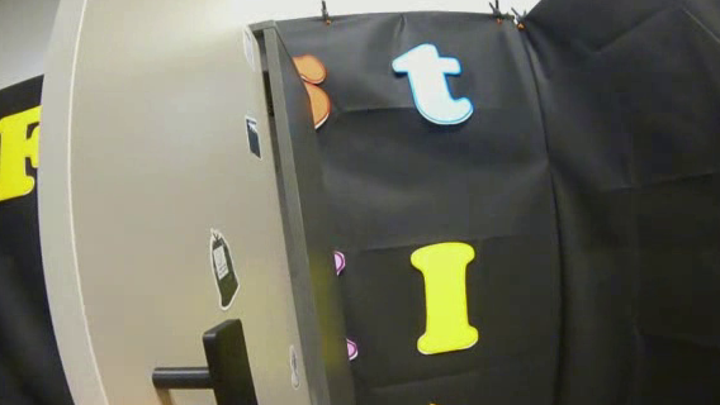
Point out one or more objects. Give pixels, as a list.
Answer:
- shoe cabinet door [155, 224]

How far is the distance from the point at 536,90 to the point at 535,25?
0.758ft

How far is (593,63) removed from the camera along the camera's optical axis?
32.93 inches

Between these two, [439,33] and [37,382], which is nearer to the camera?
[37,382]

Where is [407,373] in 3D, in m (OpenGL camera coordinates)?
(0.120, -0.458, -0.895)

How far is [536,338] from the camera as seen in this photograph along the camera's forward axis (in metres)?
0.928

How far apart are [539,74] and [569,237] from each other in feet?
1.704

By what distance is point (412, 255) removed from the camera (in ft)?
3.087

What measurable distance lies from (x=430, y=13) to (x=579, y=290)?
92.0cm

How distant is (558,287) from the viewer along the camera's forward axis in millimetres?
954

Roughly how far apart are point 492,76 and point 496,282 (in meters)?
0.607

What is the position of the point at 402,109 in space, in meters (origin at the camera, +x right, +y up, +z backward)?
(0.107, 0.262, -0.994)

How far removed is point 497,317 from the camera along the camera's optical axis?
0.929m

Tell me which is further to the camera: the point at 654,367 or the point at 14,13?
the point at 14,13

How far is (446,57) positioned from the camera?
1.023 m

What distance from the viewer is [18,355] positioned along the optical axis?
2.169ft

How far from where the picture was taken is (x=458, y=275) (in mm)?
944
